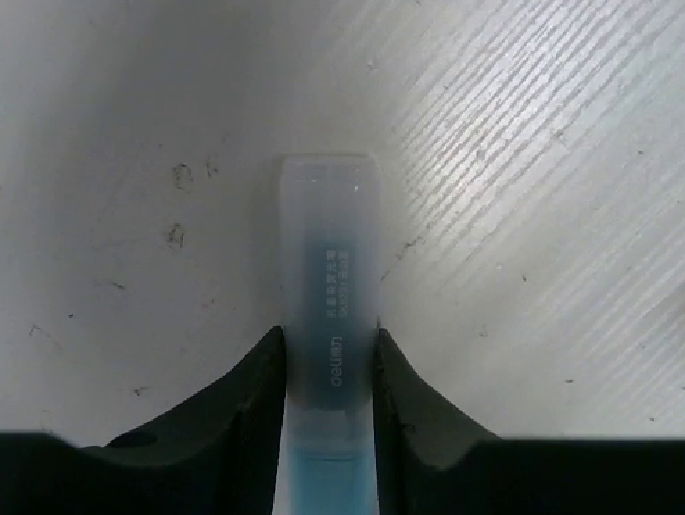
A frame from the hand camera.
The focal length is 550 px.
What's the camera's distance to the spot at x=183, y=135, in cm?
13.2
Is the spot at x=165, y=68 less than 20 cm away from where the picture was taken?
yes
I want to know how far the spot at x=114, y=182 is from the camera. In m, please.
0.137
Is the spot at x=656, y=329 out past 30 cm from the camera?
no
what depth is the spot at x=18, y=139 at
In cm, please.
13.4
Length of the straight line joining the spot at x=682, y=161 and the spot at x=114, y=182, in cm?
14.0
